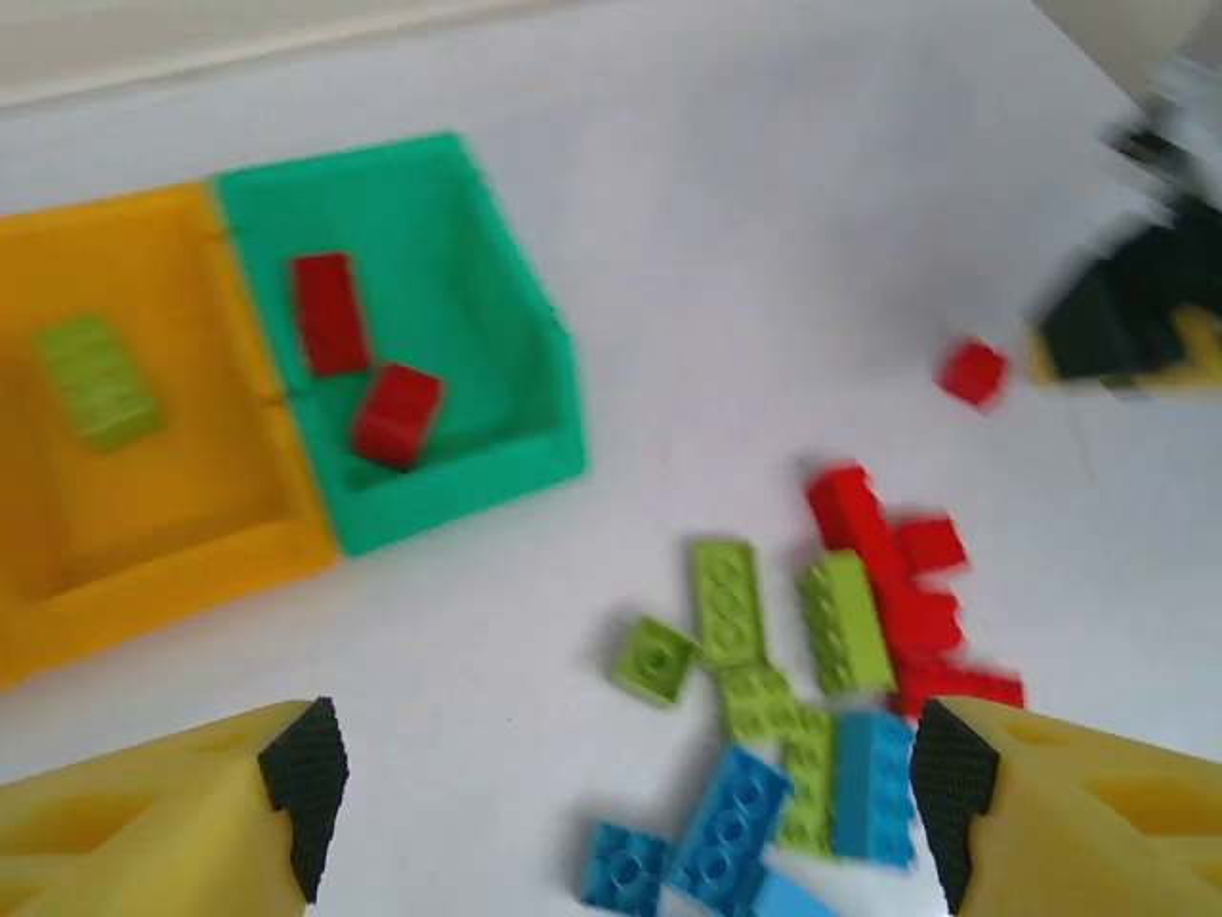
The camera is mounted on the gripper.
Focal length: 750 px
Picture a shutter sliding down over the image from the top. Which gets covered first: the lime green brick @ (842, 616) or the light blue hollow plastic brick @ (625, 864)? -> the lime green brick
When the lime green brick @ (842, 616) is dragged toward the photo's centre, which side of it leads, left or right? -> left
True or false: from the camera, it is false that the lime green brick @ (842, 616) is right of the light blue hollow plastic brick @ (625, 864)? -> false
